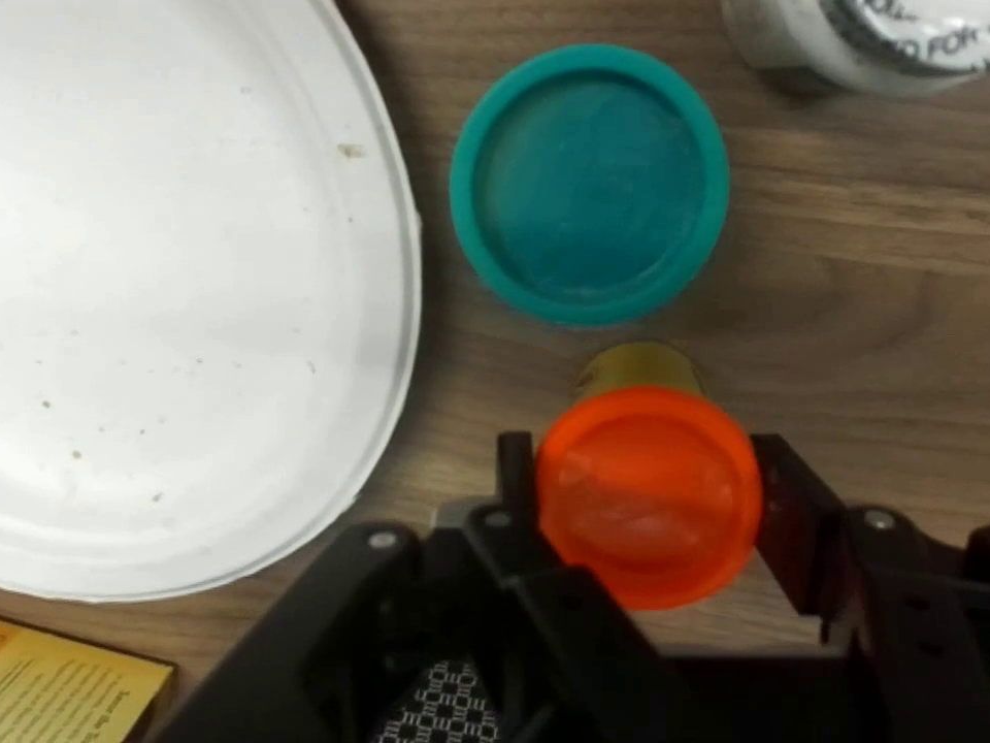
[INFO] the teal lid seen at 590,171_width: 5.0 cm.
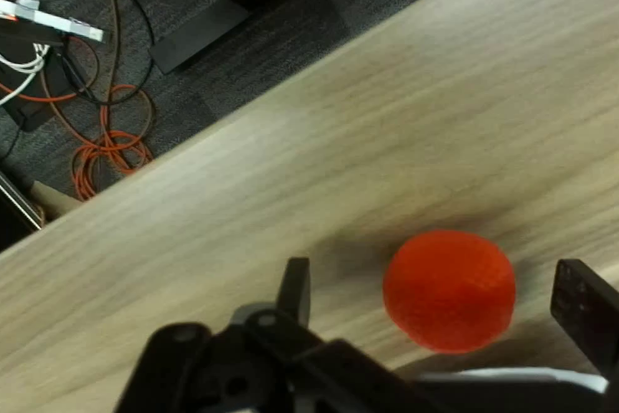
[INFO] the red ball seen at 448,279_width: 4.2 cm.
